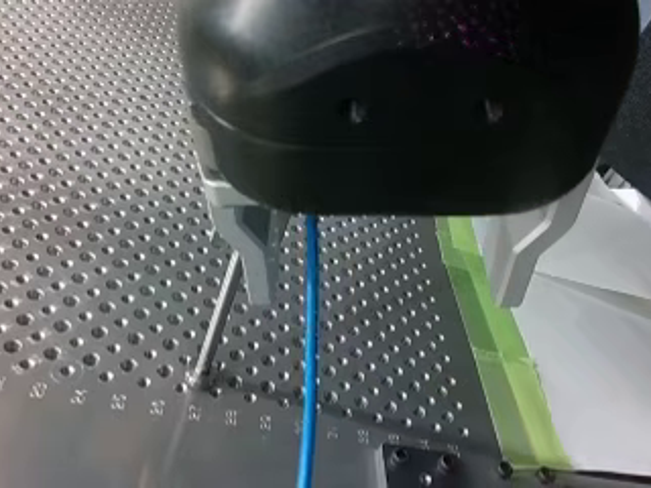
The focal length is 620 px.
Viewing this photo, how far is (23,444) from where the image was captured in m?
0.296

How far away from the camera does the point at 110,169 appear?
474 mm

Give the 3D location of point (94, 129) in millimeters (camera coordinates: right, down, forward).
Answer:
(-187, -93, 509)

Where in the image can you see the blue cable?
(310, 336)

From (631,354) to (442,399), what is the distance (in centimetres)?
21.9

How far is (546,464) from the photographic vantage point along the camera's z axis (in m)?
0.392

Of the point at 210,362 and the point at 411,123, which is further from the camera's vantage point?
the point at 210,362

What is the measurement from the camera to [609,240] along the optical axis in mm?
689

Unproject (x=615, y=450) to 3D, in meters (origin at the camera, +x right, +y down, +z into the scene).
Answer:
(0.202, 0.144, 0.424)

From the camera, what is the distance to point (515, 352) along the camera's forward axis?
467mm

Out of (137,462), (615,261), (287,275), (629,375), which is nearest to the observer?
(137,462)

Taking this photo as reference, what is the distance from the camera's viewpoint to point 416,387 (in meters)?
0.410

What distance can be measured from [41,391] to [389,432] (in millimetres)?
195

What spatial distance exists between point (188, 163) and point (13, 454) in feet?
0.917

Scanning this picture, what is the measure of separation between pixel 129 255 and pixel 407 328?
20.1cm

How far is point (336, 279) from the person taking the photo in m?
0.467

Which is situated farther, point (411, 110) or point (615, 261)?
point (615, 261)

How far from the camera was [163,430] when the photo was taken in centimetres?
32.5
